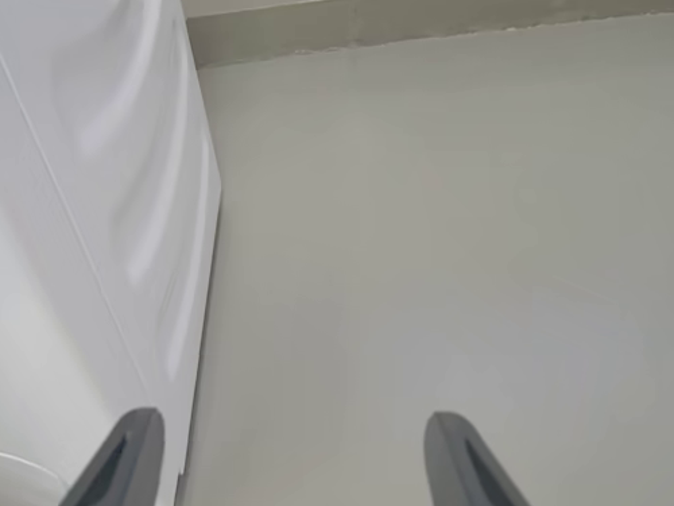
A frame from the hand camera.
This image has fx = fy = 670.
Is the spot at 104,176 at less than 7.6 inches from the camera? No.
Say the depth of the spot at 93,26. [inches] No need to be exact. 14
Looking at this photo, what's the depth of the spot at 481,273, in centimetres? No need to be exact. 62
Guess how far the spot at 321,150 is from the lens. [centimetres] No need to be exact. 79
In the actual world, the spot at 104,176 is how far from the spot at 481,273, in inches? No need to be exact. 15
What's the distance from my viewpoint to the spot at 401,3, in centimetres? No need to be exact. 92
